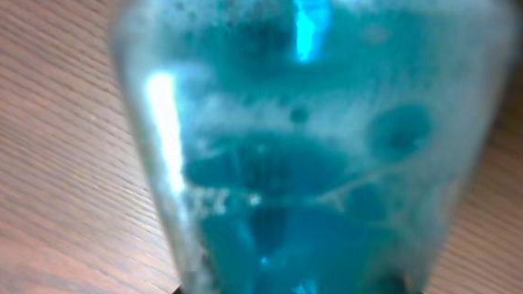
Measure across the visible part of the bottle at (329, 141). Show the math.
Physical span ≈ 12.4 cm
Edges: (136, 141), (482, 141)
Span in pixels = 482 − 136 = 346 px
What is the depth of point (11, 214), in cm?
14.2
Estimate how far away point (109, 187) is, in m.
0.127
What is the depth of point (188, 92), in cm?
10.4
